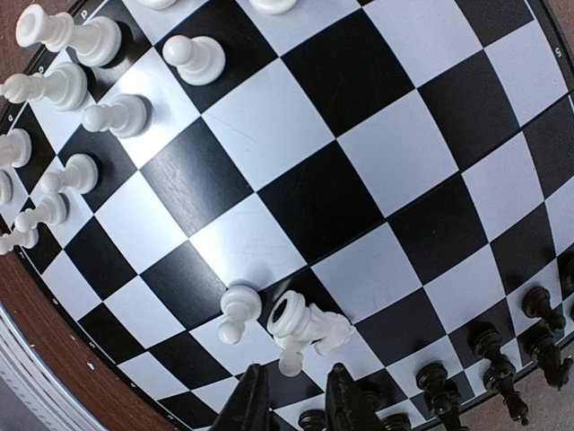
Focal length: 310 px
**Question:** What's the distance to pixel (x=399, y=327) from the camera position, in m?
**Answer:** 0.114

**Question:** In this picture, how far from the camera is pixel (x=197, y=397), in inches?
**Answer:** 5.4

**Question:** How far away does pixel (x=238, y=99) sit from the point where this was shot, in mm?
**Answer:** 91

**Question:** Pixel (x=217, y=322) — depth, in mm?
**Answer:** 119

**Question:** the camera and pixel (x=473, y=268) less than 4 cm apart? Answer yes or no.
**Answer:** no

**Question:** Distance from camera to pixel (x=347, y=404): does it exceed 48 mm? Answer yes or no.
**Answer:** yes

